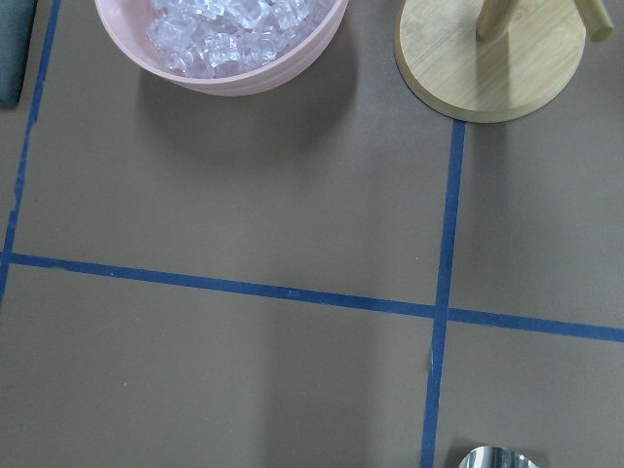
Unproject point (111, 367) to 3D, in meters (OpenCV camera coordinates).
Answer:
(-0.178, 0.119, 0.399)

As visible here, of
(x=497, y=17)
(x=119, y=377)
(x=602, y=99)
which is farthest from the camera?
(x=119, y=377)

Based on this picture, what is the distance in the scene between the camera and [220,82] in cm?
31.5

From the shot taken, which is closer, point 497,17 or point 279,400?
point 497,17

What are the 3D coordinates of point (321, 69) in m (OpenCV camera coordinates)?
(0.007, -0.145, 0.400)

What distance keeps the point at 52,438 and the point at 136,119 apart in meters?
0.298

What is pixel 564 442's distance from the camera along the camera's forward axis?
13.23 inches

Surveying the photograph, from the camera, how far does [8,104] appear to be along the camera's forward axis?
44.1 cm

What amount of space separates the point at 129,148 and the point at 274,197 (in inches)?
5.85

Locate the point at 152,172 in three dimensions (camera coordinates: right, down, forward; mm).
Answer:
(-147, -56, 414)

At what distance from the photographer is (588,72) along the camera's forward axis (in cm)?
36.4

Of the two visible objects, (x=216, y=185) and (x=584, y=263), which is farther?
(x=216, y=185)

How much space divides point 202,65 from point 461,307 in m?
0.280

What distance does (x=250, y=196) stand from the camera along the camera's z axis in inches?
15.62

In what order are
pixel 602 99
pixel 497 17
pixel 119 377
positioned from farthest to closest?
pixel 119 377
pixel 602 99
pixel 497 17

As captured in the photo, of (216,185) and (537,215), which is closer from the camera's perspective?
(537,215)

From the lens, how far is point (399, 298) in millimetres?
367

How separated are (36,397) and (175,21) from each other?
35.2 cm

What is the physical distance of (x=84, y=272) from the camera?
1.357 ft

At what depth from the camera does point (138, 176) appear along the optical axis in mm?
416

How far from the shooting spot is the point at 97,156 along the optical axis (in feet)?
1.394

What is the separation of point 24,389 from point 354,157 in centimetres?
36.4

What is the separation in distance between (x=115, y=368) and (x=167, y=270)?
0.318 feet
